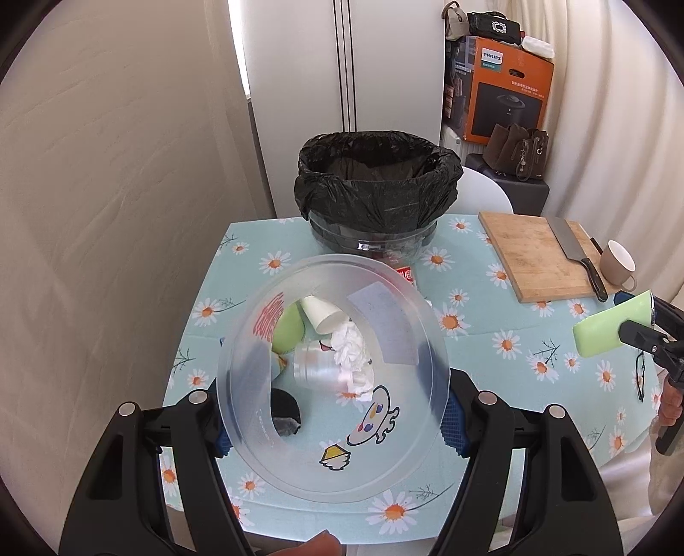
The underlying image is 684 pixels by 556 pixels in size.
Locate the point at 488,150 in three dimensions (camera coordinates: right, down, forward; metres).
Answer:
(0.652, -0.564, 0.931)

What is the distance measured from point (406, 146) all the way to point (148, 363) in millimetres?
767

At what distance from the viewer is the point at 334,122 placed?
1.203 m

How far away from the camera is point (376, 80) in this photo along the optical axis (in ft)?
3.352

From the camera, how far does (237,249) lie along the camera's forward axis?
0.527 meters

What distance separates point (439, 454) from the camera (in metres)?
0.255

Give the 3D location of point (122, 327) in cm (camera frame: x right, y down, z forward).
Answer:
(-48.6, 11.0, 43.0)

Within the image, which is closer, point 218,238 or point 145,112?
point 145,112

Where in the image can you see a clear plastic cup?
(334, 377)

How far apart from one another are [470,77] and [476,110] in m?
0.162

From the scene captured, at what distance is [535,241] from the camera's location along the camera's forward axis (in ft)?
1.537

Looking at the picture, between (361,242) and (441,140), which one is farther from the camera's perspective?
(441,140)

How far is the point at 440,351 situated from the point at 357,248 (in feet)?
1.050

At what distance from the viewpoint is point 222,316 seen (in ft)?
1.363

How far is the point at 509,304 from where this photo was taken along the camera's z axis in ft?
1.284

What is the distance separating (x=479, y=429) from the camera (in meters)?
0.063

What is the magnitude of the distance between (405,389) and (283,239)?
486 mm

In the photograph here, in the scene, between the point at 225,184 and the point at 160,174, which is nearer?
the point at 160,174
